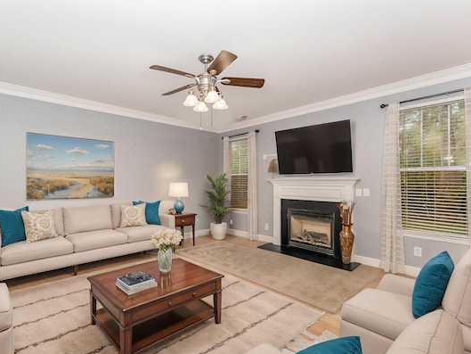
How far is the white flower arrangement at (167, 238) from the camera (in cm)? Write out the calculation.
Endpoints: (151, 239), (183, 239)
Actual size: about 29.9 cm
Apparent size = 183 - 151 = 32 px
Focal length: about 260 px
Depth = focal length * actual size / apparent size = 260 * 29.9 / 32 = 242.9 cm
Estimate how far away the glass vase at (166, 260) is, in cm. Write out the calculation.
Endpoints: (165, 247), (165, 273)
Actual size: about 24.4 cm
Apparent size = 273 - 247 = 26 px
Depth = focal length * actual size / apparent size = 260 * 24.4 / 26 = 244.0 cm
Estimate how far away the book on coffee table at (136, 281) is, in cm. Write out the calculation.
Endpoints: (117, 287), (152, 276)
Actual size: about 30.2 cm
Apparent size = sqrt((152 - 117)^2 + (287 - 276)^2) = 37 px
Depth = focal length * actual size / apparent size = 260 * 30.2 / 37 = 212.2 cm
